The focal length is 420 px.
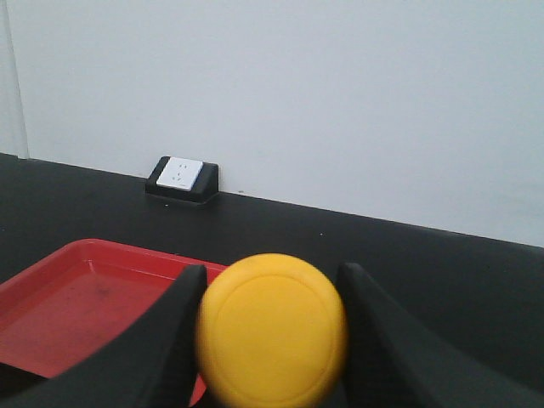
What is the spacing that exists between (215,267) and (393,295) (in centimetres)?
28.2

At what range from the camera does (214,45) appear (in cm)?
91.1

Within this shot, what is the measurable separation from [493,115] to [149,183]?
73.4cm

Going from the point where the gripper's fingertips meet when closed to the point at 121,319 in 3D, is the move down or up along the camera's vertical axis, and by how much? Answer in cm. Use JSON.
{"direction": "down", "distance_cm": 14.3}

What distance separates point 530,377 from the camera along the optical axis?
51.6 cm

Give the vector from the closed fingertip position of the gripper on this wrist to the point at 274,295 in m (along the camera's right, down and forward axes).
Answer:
(0.001, -0.004, -0.016)

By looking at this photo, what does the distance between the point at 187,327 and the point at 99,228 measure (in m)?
0.786

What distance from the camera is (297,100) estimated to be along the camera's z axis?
89.5cm

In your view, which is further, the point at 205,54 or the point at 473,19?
the point at 205,54

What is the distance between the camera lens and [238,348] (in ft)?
0.323

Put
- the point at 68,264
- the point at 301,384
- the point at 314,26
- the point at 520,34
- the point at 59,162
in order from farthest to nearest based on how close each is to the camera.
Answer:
1. the point at 59,162
2. the point at 314,26
3. the point at 520,34
4. the point at 68,264
5. the point at 301,384

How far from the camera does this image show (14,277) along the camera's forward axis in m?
0.589

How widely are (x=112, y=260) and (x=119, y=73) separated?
1.695ft

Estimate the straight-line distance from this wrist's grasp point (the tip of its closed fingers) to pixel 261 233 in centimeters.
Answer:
71.1

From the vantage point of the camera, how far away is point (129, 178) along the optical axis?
1.079 metres

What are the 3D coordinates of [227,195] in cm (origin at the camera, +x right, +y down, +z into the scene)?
(-10.4, 1.2, 100.6)

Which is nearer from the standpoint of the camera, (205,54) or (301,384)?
(301,384)

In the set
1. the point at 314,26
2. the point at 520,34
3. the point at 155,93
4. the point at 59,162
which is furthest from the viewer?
the point at 59,162

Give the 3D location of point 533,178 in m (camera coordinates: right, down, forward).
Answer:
(0.502, -0.023, 0.809)

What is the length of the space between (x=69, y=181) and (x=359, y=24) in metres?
0.760

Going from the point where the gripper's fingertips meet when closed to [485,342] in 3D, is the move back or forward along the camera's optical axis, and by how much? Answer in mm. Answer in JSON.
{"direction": "forward", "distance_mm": 452}

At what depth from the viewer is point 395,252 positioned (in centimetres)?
79.2

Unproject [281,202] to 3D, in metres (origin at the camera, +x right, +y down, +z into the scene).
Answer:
(0.025, 0.030, 0.981)

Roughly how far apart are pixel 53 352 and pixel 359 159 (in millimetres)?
650

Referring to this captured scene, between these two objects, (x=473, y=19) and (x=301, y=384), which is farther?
(x=473, y=19)

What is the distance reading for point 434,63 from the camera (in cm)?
79.0

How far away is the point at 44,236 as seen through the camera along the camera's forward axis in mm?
771
